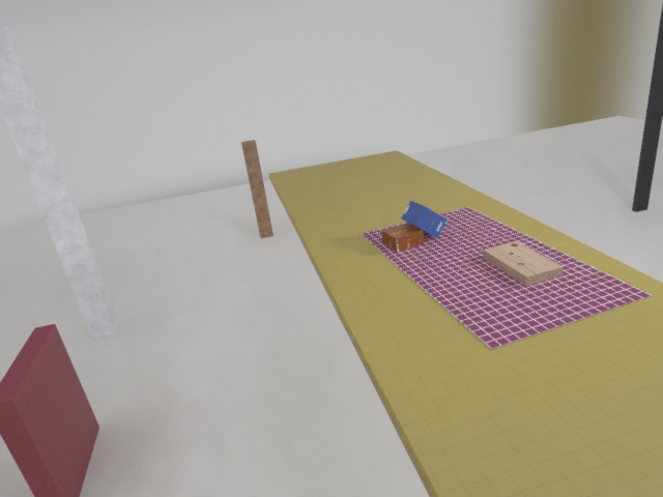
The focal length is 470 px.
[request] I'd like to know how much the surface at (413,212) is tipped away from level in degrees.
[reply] 52°
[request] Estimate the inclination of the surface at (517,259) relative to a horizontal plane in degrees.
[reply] 1°
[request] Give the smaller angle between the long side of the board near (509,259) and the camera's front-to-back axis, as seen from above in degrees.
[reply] 14°
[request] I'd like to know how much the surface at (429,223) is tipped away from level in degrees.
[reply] 90°
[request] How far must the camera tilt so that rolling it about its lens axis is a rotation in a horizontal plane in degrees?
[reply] 66°
